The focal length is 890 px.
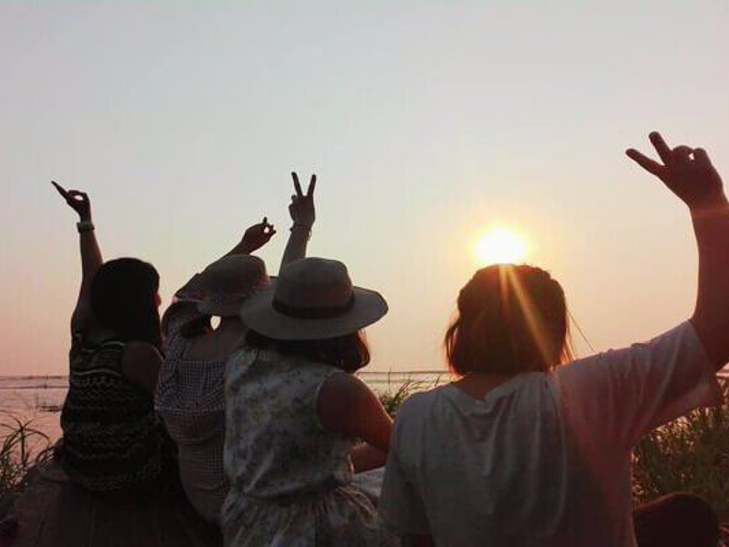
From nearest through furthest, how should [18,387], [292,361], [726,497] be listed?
[292,361]
[726,497]
[18,387]

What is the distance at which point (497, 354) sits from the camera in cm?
212

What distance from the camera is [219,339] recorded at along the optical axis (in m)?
3.58

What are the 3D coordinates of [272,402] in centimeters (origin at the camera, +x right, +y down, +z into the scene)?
(-28, 40, 272)

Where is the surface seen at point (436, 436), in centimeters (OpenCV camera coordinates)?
(18, 40, 217)

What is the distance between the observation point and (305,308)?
2801 mm

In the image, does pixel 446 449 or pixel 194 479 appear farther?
pixel 194 479

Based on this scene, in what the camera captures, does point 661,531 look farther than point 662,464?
No

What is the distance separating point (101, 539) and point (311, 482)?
138 cm

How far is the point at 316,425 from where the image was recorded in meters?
2.70

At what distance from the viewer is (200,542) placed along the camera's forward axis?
3.56m

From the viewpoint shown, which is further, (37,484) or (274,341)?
(37,484)

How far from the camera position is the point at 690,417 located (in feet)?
19.5

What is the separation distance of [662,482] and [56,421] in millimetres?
16018

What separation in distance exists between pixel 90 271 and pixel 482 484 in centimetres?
335

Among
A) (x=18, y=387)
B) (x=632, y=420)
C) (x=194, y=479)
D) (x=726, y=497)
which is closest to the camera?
(x=632, y=420)

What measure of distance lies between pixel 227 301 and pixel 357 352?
3.00 ft

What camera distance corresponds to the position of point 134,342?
13.2ft

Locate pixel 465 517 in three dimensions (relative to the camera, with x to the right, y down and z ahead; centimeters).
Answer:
(24, 59, 214)

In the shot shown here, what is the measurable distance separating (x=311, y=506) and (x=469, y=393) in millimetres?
879

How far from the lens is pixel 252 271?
365cm

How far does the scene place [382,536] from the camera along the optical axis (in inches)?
112

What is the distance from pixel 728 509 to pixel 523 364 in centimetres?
306
